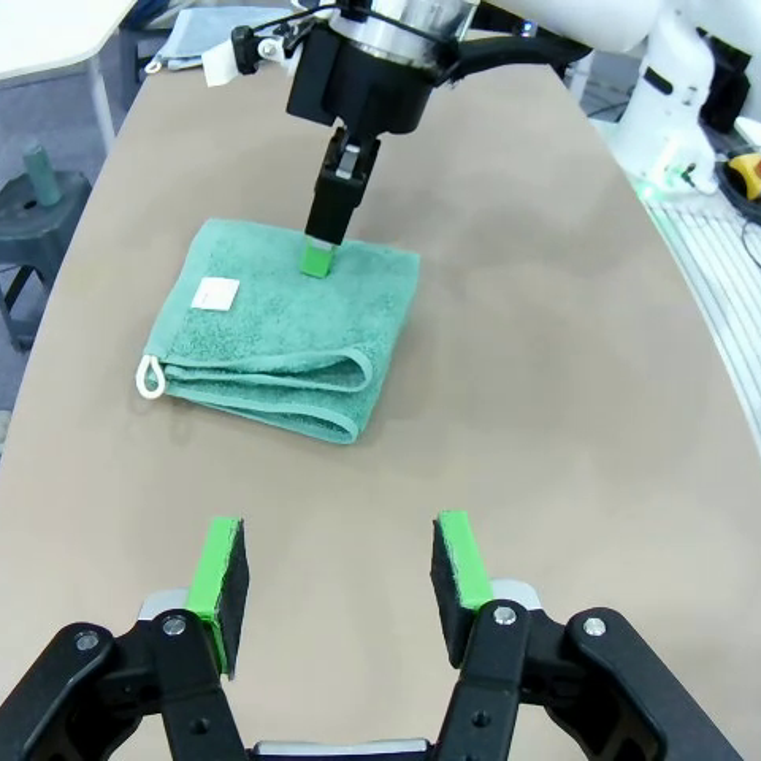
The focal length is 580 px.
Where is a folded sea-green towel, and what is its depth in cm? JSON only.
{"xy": [284, 327], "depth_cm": 42.8}
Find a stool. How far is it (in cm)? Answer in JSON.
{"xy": [30, 237], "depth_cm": 117.4}
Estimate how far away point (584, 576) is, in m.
0.338
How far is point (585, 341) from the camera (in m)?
0.448
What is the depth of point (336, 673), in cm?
30.3
